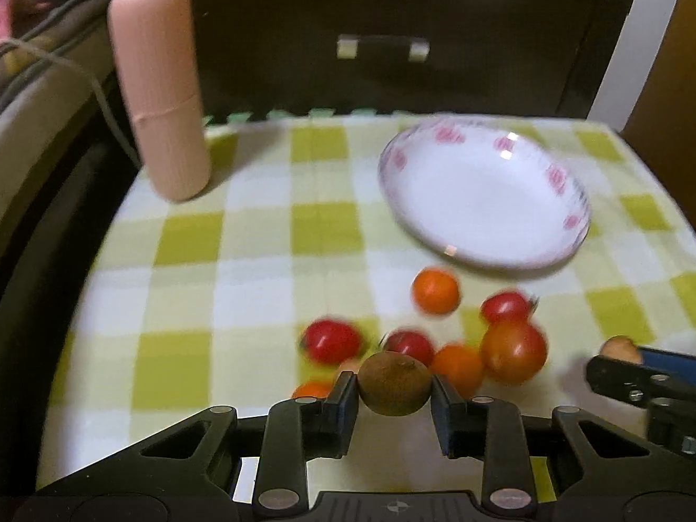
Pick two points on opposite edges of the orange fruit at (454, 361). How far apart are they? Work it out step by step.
True span ~ 3.2 cm
Edges: (440, 349), (480, 383)
Span in the image = sqrt((480 - 440)**2 + (383 - 349)**2) = 52 px
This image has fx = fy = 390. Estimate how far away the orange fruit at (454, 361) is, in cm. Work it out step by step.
Distance from the camera = focal length * true span / span in the image = 390 * 3.2 / 52 = 24.0 cm
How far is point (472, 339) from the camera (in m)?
0.26
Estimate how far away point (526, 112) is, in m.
0.43
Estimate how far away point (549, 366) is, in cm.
25.7
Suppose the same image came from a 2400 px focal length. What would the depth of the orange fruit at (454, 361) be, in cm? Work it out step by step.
Distance from the camera = focal length * true span / span in the image = 2400 * 3.2 / 52 = 147.7 cm
